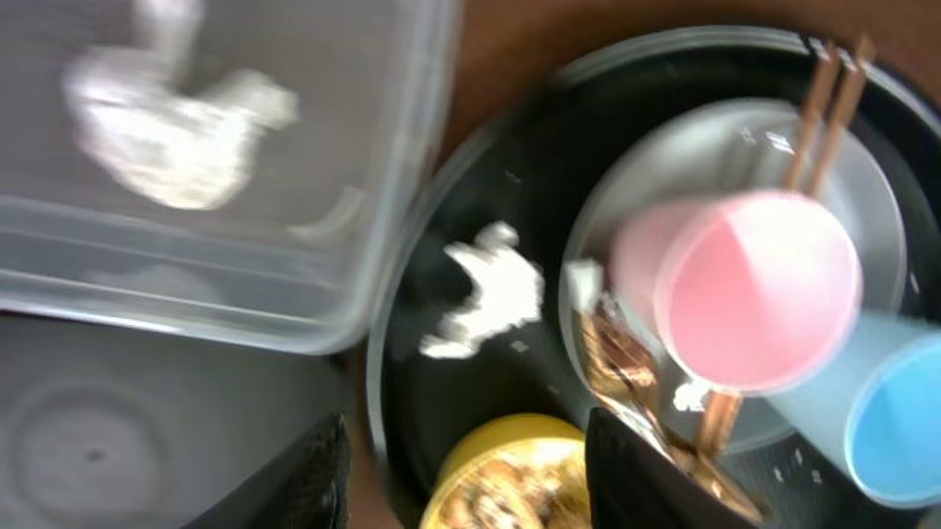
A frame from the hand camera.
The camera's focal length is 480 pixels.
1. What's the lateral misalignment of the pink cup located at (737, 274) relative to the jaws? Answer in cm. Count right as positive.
9.9
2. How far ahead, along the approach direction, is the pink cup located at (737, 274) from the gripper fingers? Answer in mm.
86
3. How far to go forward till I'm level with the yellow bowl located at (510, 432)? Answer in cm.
12.3
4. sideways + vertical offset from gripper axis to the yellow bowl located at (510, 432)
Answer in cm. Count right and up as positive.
(2.2, -12.4)
